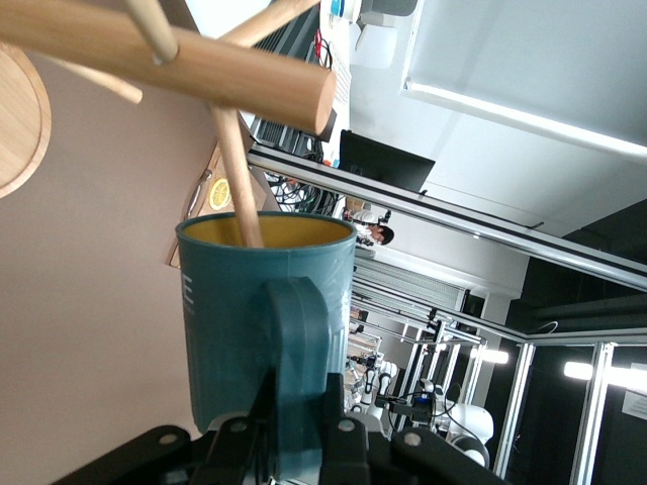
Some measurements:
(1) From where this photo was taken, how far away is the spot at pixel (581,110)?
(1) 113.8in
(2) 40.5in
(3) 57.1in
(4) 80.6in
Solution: 1
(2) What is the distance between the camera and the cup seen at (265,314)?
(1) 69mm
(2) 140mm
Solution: 2
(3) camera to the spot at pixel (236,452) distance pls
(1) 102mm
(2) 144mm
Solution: 1
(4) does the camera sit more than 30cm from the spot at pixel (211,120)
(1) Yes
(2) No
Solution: 1
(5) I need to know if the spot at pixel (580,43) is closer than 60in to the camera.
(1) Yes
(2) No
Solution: 2
